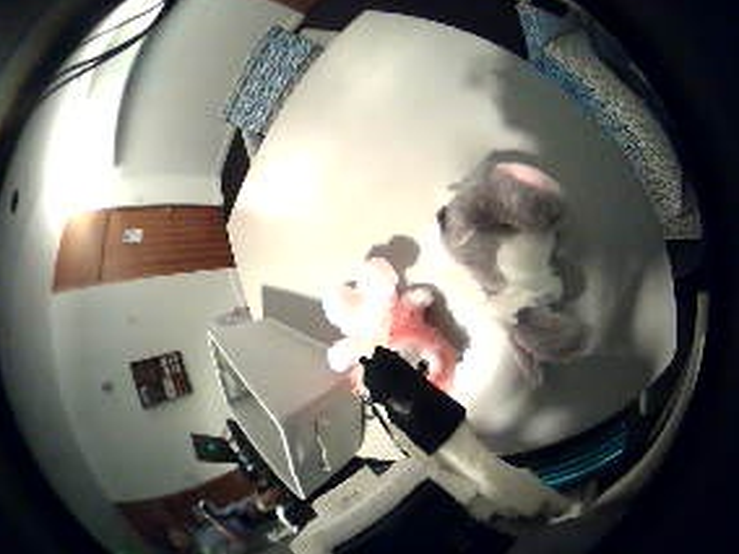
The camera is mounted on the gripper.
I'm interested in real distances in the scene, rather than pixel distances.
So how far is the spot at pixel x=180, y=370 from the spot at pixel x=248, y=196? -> ~242.6 cm.
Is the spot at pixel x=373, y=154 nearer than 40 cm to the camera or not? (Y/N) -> Y.
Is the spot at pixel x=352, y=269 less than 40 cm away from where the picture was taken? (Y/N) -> Y.
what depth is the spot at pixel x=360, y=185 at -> ~27.5 cm.
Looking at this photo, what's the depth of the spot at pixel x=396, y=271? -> ~25.8 cm.
